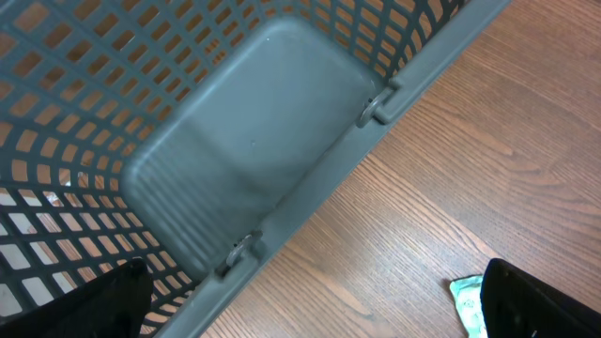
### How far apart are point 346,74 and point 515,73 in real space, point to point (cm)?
approximately 23.6 centimetres

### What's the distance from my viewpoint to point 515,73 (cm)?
approximately 42.5 centimetres

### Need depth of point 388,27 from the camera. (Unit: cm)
approximately 33.6 centimetres

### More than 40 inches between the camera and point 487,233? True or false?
false

